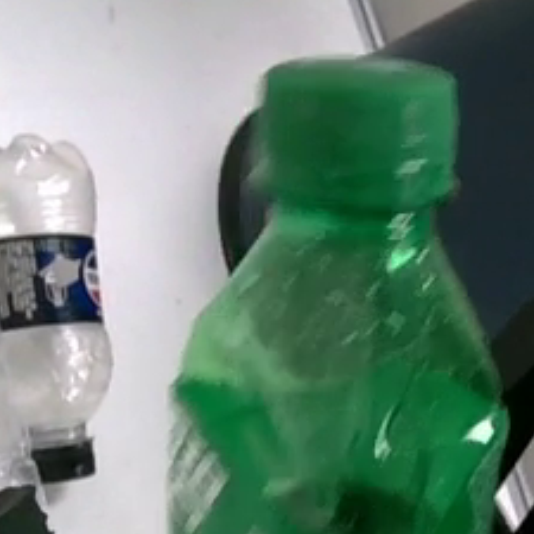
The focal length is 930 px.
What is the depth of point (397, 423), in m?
0.147
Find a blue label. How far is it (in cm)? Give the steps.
Location: (46, 278)
Edge pixels: (39, 235), (47, 323)
Apparent span = √((47 - 39)² + (323 - 235)²) = 88 px
Physical span ≈ 3.8 cm
Distance = focal length · physical span / apparent span = 930 · 3.8 / 88 = 40.2 cm
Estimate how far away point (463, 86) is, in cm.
47.7
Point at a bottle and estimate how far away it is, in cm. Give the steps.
Location: (340, 416)
Edge pixels: (175, 423), (505, 433)
Apparent span = √((505 - 175)² + (433 - 423)²) = 330 px
Physical span ≈ 5.7 cm
Distance = focal length · physical span / apparent span = 930 · 5.7 / 330 = 16.1 cm
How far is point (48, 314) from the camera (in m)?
0.406
